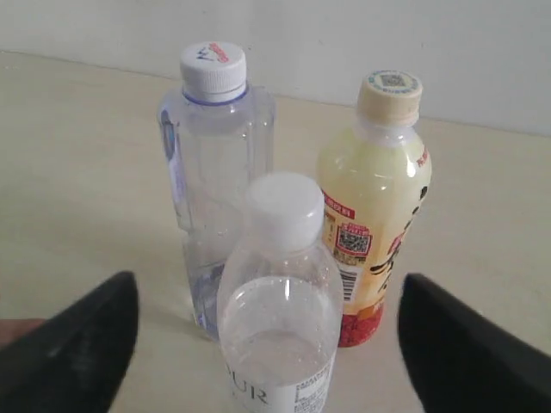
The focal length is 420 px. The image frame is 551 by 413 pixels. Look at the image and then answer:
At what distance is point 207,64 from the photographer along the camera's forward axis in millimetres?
197

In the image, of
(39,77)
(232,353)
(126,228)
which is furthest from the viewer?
(39,77)

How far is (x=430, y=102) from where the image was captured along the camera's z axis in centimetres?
56.7

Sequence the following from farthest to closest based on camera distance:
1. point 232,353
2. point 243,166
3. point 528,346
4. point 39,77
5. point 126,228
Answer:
point 39,77
point 126,228
point 243,166
point 232,353
point 528,346

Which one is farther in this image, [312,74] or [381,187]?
[312,74]

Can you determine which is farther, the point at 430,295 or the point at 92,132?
the point at 92,132

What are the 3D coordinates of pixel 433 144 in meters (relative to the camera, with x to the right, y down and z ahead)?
(0.202, -0.056, 0.540)

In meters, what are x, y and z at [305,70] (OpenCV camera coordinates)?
(0.043, -0.162, 0.586)

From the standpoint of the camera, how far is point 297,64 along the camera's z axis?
1.912 ft

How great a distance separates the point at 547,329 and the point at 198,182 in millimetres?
313

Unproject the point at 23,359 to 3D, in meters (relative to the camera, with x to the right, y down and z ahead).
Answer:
(-0.043, 0.029, 0.074)

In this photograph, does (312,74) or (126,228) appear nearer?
(126,228)

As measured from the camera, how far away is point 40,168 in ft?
1.61

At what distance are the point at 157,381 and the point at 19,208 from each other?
0.25 meters

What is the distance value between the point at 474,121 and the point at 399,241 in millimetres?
379

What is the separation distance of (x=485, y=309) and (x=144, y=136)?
42.4 cm

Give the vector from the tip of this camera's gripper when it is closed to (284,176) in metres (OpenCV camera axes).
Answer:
(0.005, -0.037, 0.056)

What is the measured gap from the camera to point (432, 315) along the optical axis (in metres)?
0.10

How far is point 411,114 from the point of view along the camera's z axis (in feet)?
0.70

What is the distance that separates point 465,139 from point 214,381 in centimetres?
42.4

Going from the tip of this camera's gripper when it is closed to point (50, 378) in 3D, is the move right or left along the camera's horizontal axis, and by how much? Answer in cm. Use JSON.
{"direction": "left", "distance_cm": 3.8}

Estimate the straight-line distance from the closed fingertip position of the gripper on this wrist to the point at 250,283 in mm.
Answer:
65

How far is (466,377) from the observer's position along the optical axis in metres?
0.09

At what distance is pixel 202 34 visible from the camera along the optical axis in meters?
0.59

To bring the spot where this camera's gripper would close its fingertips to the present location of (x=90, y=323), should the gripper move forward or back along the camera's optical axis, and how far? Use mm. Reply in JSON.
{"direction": "back", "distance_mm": 30}

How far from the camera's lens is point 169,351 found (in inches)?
12.99

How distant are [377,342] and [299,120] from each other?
12.82 inches
